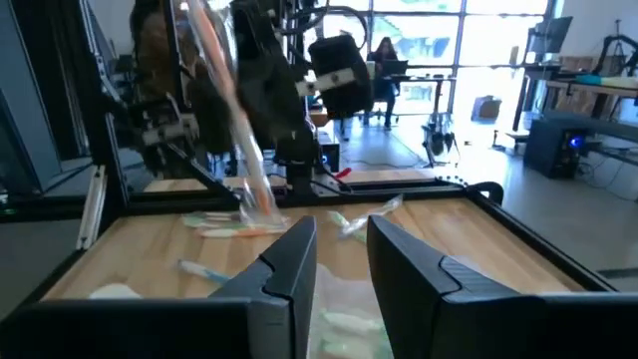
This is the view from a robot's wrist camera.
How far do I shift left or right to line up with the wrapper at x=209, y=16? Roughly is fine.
left 9 centimetres
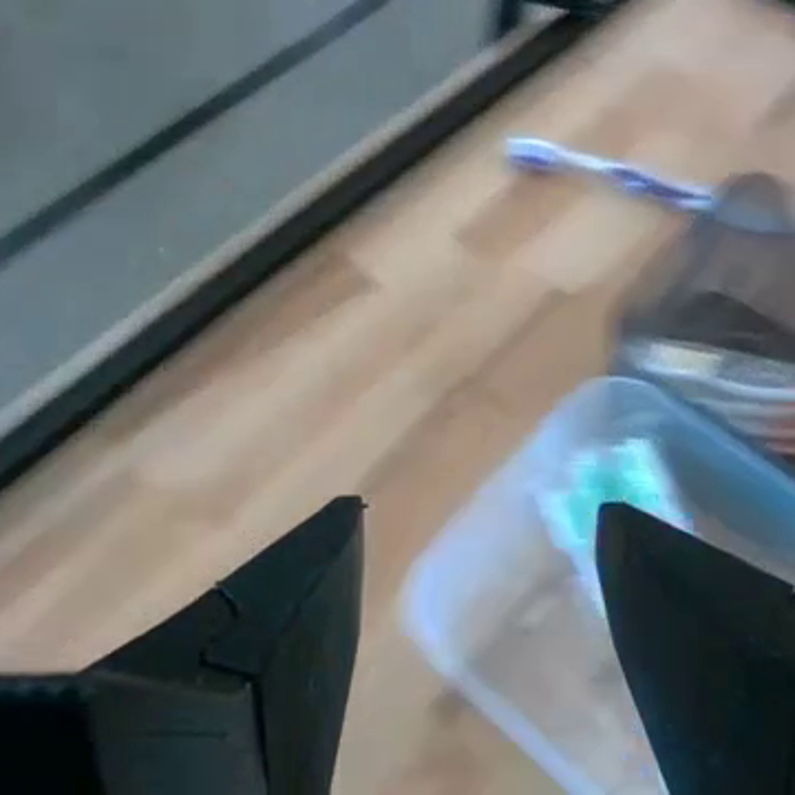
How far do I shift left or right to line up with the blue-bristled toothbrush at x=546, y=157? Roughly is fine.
right 7 centimetres
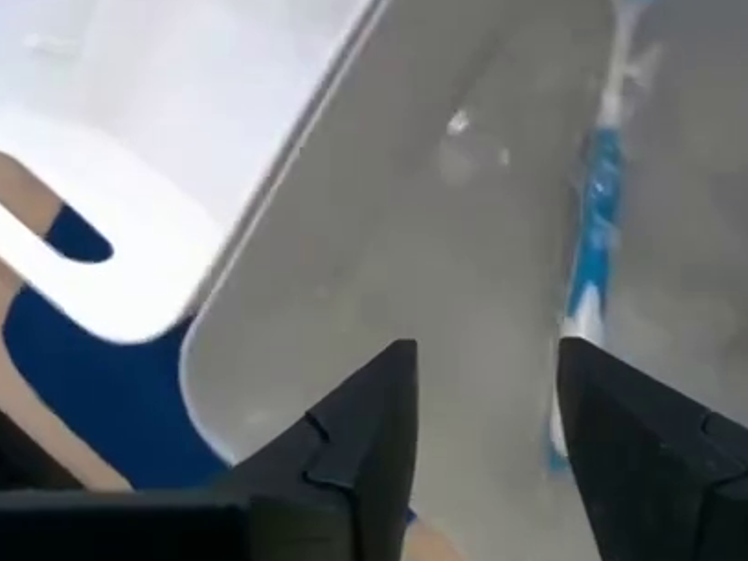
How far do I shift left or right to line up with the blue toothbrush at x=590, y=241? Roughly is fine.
right 4 centimetres
